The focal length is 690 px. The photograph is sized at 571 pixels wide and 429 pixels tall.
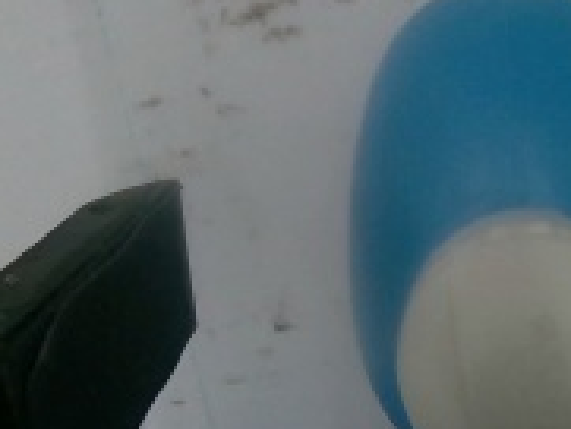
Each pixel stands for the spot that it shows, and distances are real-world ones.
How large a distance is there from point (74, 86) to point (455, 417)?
243mm

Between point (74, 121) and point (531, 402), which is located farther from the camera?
point (74, 121)

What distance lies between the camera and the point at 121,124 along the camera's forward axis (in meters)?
0.284

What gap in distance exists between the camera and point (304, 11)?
0.256 metres

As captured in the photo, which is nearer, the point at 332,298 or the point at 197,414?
the point at 332,298

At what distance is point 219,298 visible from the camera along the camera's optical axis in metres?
0.291

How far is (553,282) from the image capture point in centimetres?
7.2

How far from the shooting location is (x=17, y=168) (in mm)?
298

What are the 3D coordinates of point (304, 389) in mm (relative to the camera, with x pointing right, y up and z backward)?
(9, -72, -292)

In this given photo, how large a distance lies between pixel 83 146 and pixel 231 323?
0.092 metres

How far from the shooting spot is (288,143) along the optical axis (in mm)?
270

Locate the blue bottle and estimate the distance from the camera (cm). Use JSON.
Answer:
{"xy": [522, 149], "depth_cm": 9.5}

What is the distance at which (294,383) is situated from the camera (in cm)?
29.2

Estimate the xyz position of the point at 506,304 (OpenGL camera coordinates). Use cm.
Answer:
(2.4, -1.0, -7.2)

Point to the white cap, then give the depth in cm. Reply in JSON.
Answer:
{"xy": [537, 376], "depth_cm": 6.9}

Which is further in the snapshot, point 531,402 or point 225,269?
point 225,269

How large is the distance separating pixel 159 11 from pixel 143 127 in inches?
1.81

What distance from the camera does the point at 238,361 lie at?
29.5 cm

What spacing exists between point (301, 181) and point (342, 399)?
9.2 cm
